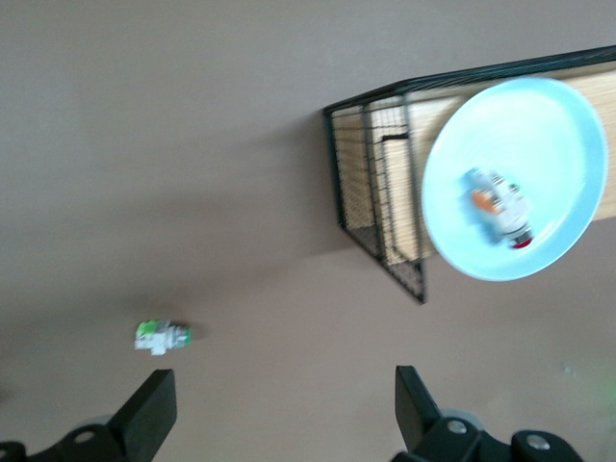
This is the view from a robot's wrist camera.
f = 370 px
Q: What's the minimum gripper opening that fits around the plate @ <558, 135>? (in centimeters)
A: It measures about 18.8 cm.
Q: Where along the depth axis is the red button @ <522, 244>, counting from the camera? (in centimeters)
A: That's 33.9 cm.
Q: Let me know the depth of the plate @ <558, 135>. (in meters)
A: Looks like 0.345 m.
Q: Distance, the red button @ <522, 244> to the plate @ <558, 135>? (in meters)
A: Around 0.109 m, point to point.
